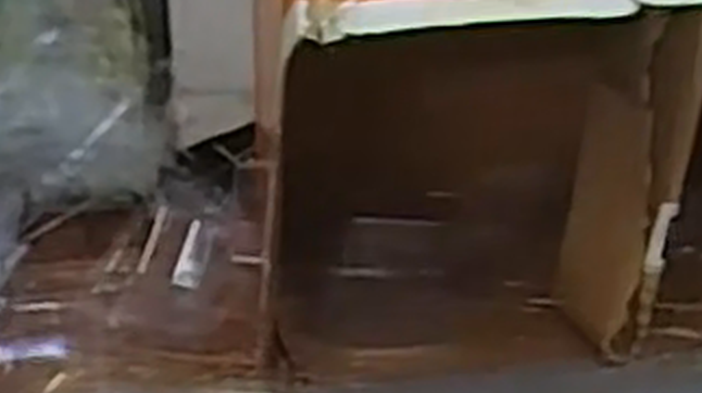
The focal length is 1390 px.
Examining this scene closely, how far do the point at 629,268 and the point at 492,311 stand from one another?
0.096 metres

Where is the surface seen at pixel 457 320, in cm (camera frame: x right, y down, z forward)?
(6.0, 6.9, 77.6)

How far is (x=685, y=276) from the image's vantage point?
0.850 metres

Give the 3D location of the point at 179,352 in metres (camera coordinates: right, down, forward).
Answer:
(-0.093, 0.085, 0.766)

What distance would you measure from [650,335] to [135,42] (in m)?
0.390

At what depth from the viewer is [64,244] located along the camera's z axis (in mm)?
912

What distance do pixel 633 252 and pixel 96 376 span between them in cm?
28.7

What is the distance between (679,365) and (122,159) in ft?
1.281

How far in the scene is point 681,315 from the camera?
79.5 cm

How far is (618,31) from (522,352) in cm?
18.1

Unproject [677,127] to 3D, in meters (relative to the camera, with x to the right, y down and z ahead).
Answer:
(0.165, -0.035, 0.697)

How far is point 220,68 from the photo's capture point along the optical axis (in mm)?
976

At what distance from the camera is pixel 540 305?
31.34 inches

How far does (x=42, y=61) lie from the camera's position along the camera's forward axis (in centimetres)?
88.4

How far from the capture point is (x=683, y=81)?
2.258 ft

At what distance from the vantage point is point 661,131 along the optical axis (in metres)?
0.699

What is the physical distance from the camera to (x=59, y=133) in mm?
882
